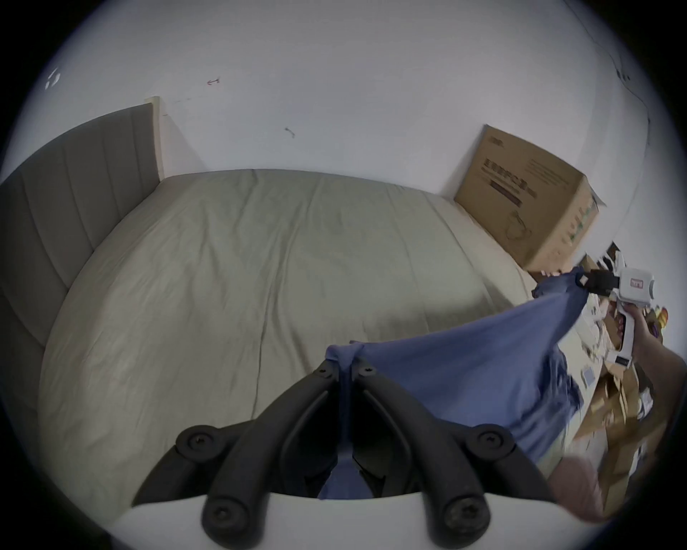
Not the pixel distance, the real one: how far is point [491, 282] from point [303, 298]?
Between point [491, 282] and point [303, 298], the distance is 50.9 centimetres.
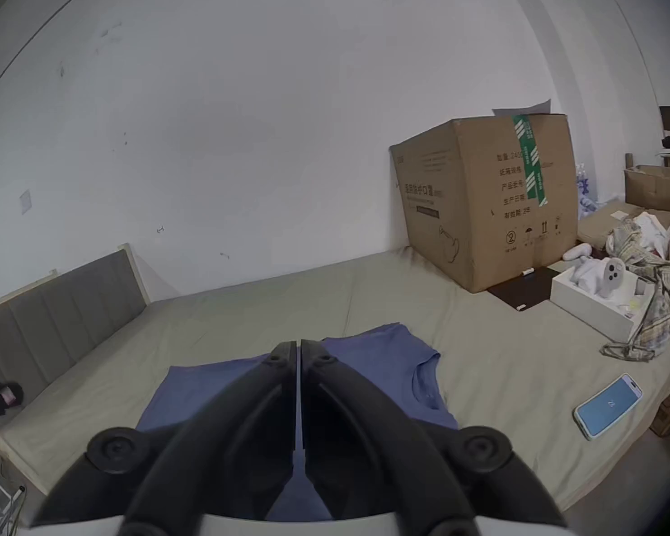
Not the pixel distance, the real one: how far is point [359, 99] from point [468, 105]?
Between point [359, 99] and point [468, 105], the distance is 62.1 centimetres.
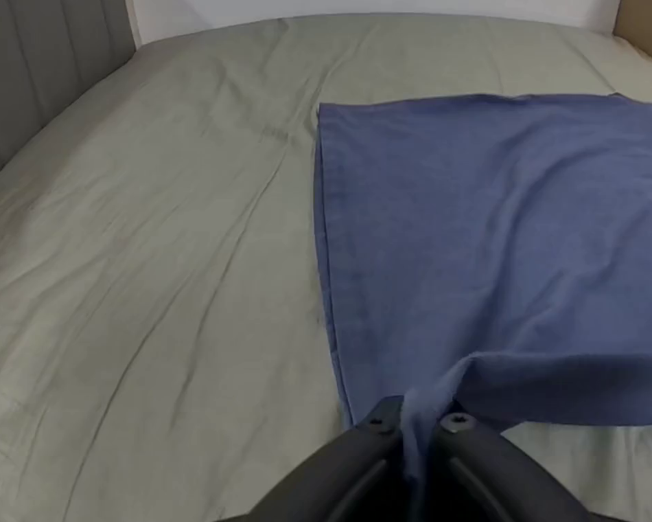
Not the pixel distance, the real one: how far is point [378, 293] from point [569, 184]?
Between point [378, 293] and point [569, 184], the distance is 22.3 centimetres.
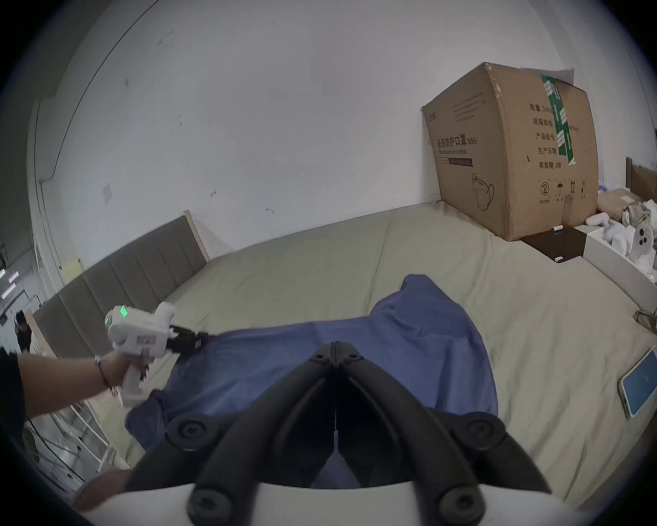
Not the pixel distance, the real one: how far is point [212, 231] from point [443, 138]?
Between point [212, 231] and point [443, 138], the distance is 140.5 centimetres.
